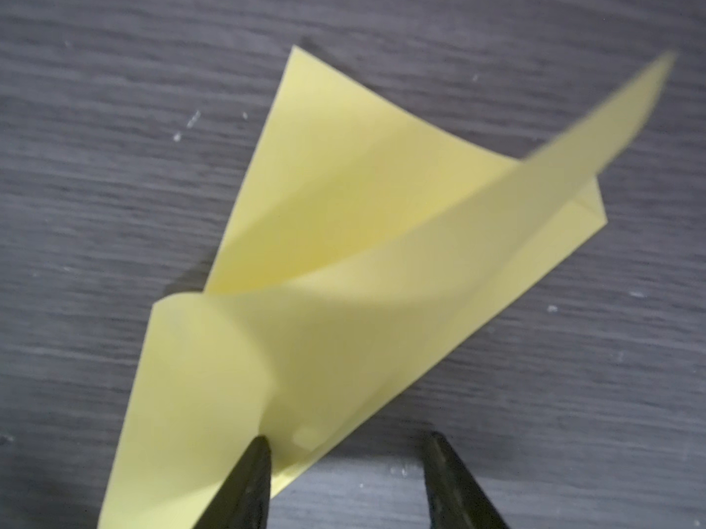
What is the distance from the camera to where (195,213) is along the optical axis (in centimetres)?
8.1

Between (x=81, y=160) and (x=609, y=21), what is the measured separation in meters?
0.123

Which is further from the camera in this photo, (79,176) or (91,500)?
(91,500)

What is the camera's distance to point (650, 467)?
0.327 ft

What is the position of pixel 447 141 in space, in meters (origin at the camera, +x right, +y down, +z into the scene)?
(0.022, -0.027, 0.076)

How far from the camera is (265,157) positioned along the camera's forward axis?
78 mm

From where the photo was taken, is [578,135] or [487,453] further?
[487,453]

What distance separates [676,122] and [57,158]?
0.473 ft

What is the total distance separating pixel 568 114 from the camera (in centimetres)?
7.5

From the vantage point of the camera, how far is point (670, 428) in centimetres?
9.6

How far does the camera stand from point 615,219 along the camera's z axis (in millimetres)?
81

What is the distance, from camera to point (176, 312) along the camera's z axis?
0.286 feet

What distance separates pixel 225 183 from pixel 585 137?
85 millimetres

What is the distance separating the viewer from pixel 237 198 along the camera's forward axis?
0.263ft

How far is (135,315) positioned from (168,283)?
0.013m

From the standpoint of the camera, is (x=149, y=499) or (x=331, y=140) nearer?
(x=331, y=140)

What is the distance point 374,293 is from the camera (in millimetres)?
85

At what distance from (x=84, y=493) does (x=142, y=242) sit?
78 mm

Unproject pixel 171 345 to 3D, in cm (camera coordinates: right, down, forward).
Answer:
(-4.8, 2.0, 8.9)

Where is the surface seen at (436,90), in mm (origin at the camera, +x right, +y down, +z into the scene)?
(19, -37, 74)

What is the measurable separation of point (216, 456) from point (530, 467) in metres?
0.092
